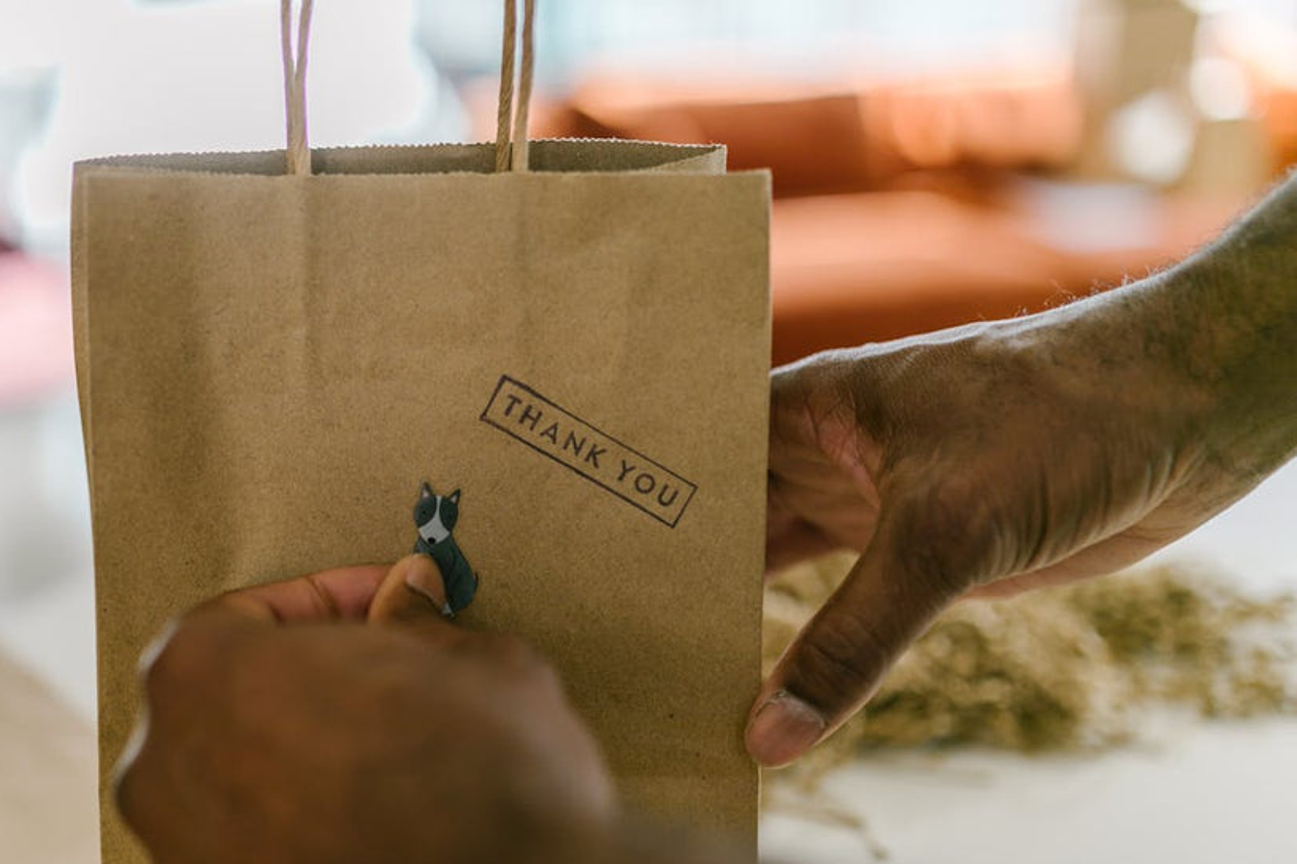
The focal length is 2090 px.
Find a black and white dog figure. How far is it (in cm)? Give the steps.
Position in the image: (444, 546)
Endpoints: (425, 481), (463, 609)
Size in the image = √((463 − 425)² + (609 − 481)²) = 134 px
Actual size ≈ 3.8 cm
Distance = focal length × actual size / size in the image = 2090 × 3.8 / 134 = 59.3 cm
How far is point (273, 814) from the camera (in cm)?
46.9
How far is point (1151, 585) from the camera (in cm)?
85.9
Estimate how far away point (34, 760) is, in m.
0.800
